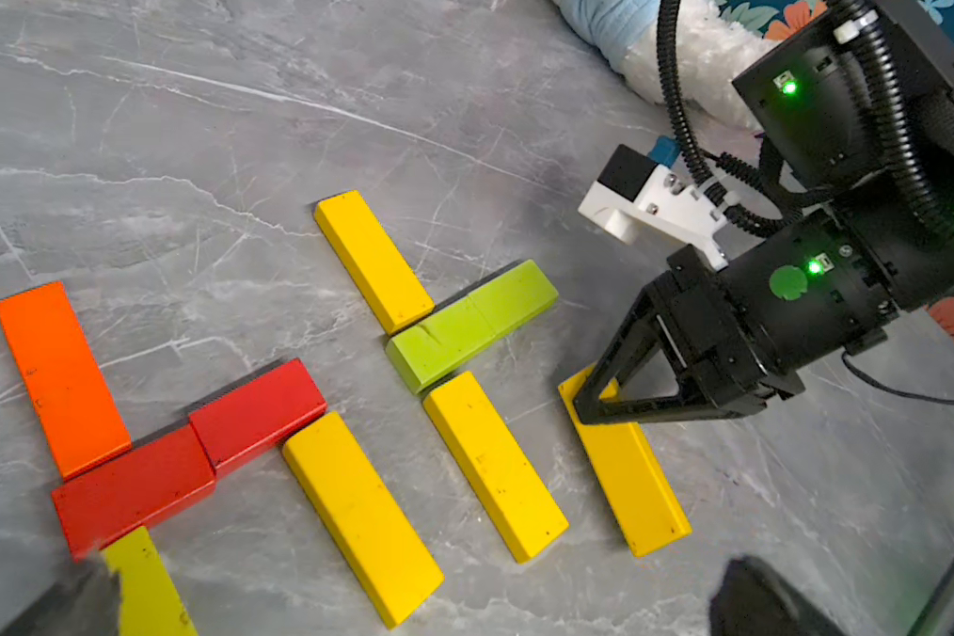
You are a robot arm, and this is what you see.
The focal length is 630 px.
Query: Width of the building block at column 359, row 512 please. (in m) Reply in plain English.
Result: The width across the building block at column 359, row 512 works out to 0.032 m.
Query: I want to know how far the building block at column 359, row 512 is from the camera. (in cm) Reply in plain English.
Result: The building block at column 359, row 512 has a depth from the camera of 29.3 cm.
